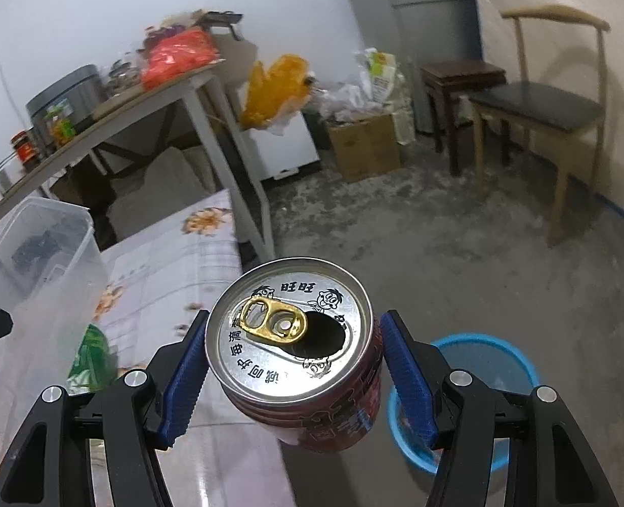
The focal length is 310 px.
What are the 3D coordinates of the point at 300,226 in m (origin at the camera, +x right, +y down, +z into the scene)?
(-0.045, -0.111, 1.279)

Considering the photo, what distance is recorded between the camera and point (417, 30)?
120.7 cm

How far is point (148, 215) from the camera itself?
1216mm

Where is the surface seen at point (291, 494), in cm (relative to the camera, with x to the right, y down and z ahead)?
(-1.3, 17.1, 17.2)

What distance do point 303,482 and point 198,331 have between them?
0.644 metres

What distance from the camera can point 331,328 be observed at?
97 millimetres

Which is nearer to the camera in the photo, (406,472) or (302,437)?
(302,437)

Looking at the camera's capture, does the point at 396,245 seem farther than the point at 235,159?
No

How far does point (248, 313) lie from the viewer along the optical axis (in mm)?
102

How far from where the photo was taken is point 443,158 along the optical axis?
4.475 ft

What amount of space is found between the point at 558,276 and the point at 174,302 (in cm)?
96.1

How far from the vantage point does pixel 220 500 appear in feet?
0.522

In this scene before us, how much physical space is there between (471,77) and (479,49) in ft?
2.140

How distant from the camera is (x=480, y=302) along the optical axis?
0.754m

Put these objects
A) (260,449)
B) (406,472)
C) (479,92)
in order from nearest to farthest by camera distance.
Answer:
(260,449) < (406,472) < (479,92)

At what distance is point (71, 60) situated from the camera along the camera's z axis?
1.322 meters

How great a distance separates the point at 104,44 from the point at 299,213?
175.1 cm

